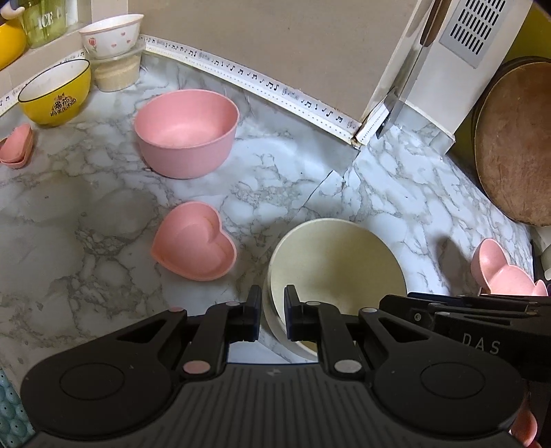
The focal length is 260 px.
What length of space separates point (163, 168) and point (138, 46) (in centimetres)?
28.0

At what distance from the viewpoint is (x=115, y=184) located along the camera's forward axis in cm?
24.5

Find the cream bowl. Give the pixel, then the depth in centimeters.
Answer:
[338,262], 20.2 centimeters

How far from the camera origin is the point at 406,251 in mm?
281

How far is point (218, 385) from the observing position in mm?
52

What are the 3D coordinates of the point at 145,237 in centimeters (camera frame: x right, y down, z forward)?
(-12.0, 0.7, 22.3)

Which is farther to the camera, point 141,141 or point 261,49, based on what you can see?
point 261,49

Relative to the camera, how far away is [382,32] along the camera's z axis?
17.7cm

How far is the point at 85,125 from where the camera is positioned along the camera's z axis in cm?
28.4

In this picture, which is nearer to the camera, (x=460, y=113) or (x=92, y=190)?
(x=92, y=190)

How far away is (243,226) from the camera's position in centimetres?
25.1

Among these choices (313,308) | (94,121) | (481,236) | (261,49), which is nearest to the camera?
(313,308)

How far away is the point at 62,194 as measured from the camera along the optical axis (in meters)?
0.22

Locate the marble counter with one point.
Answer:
(86,214)

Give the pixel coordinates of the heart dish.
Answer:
(195,241)

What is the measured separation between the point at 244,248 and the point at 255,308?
0.425 feet

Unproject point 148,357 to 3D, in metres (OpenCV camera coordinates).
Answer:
(-0.035, 0.036, 0.060)

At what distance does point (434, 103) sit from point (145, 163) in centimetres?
48.9

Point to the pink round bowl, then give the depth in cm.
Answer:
(186,133), 29.5 cm

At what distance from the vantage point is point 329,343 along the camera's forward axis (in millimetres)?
73

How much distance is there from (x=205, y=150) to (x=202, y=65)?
0.19m
